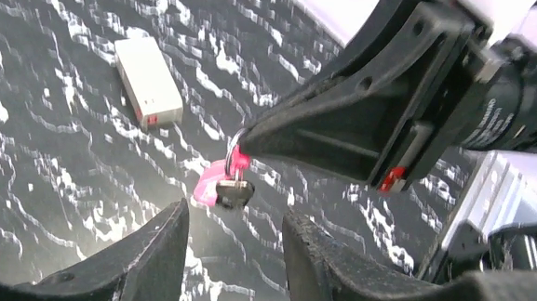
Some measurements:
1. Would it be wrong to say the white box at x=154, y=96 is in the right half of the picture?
yes
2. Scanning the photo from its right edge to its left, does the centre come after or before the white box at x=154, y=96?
before
